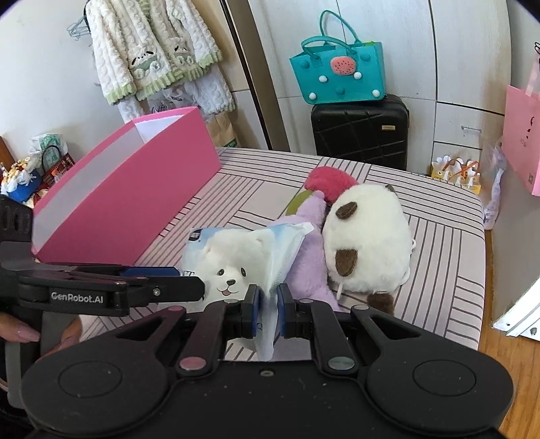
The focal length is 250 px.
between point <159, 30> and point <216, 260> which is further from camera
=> Point <159, 30>.
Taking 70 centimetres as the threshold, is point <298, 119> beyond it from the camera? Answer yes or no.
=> Yes.
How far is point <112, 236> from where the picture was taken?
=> 25.3 centimetres.
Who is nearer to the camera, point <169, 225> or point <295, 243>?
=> Point <295, 243>.
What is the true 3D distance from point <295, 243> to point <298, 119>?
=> 106.7 centimetres.
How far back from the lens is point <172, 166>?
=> 30.5 centimetres.
